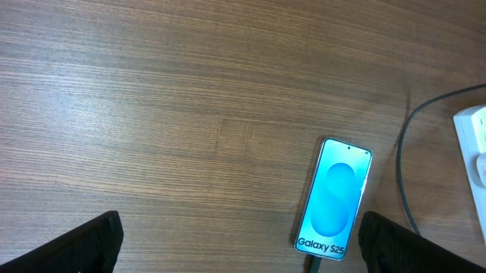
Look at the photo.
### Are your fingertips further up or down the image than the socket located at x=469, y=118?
down

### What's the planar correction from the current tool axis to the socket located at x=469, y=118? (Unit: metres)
right 0.307 m, down 0.050 m

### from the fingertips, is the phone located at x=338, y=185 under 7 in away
nope

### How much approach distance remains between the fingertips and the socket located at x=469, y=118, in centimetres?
about 23.8 cm

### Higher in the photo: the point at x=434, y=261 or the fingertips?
the fingertips

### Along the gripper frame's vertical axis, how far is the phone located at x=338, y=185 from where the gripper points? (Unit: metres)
down 0.119 m

